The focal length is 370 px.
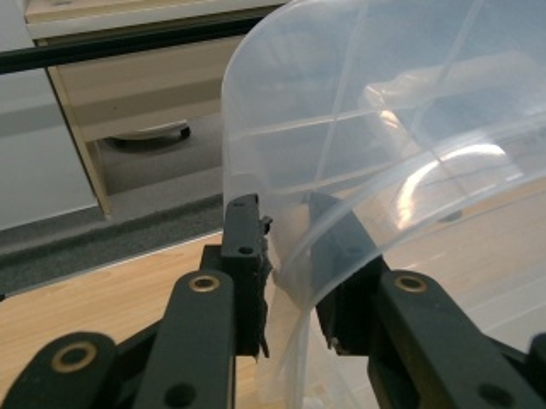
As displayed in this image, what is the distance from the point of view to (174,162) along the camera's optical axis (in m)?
1.675

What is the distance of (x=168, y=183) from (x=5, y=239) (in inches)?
24.95

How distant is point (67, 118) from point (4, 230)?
0.479 m

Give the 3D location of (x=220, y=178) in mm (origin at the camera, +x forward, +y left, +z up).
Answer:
(1587, 227, 114)

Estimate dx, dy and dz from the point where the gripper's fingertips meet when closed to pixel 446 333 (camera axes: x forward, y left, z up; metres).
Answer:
(-0.052, -0.026, -0.014)

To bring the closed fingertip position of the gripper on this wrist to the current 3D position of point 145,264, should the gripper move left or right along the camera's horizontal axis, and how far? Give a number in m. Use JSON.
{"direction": "left", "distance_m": 0.150}

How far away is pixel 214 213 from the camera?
1.410 meters

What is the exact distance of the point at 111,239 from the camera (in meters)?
1.295

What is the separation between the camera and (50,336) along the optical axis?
347mm

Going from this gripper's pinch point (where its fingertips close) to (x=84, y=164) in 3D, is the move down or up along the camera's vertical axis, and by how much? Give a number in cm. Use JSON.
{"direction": "up", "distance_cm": 14.6}

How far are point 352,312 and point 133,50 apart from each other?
3.029 ft

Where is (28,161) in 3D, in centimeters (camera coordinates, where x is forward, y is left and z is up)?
(113.8, 79.7, 14.2)

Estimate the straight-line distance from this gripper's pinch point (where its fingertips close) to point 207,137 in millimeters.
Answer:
1818

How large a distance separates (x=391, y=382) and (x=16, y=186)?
140.8 cm

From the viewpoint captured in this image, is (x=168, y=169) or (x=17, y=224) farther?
(x=168, y=169)

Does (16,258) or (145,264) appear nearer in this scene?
(145,264)

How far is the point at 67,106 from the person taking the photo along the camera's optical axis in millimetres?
1121

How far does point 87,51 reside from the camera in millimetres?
803

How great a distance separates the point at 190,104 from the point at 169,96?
0.080m

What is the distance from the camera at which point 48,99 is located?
107.4 cm

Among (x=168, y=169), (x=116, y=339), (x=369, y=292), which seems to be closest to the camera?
(x=369, y=292)

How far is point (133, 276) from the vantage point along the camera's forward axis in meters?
0.406

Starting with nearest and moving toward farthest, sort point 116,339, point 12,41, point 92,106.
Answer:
point 116,339, point 12,41, point 92,106

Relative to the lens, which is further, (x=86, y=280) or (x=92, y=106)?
(x=92, y=106)

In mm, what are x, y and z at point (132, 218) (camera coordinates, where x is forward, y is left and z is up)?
(1382, 542, -56)

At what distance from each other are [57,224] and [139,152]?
56.9 centimetres

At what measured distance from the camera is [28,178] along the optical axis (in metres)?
1.166
